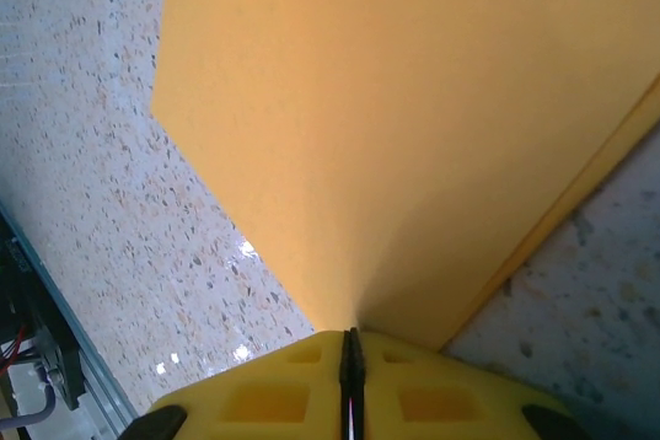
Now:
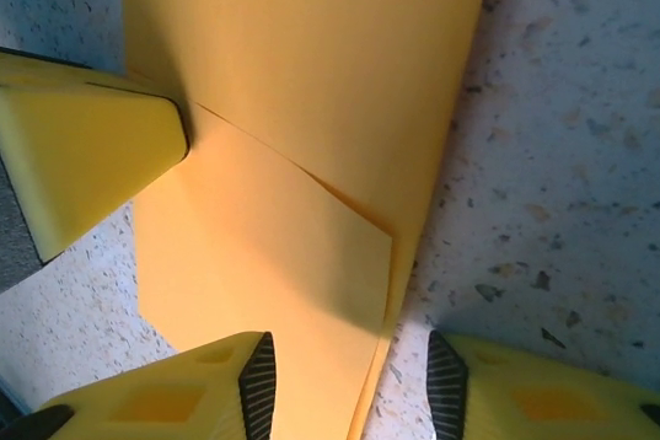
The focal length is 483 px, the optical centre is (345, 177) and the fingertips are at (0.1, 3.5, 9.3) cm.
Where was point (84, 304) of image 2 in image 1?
[85, 100]
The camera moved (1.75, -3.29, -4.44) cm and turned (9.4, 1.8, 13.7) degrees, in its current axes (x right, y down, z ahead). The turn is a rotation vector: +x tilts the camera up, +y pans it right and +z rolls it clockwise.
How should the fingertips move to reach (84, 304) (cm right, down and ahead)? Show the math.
In image 1: (85, 100)
Lens distortion: small
Without the rotation = (85, 100) rotated by (-9.4, -1.8, -13.7) degrees = (64, 245)
Shift in y = 245 − 304 = -59 px
Pixels from centre = 245 − 177 = 68 px
Depth = (focal length × move down − pixels from centre × move ahead) / shift = (483 × (-3.29) − 68 × (-4.44)) / (-59) = (-1589.07 − (-301.92)) / (-59) = -1287.15 / (-59) = 21.8 cm
Right of the camera ≈ -11.9 cm
Down from the camera ≈ 5.8 cm
From the fingertips = (right, down, depth) − fingertips = (-11.9, 5.8, 21.8) − (0.1, 3.5, 9.3) = (-12.0, 2.3, 12.5) cm
Between the fingers? no
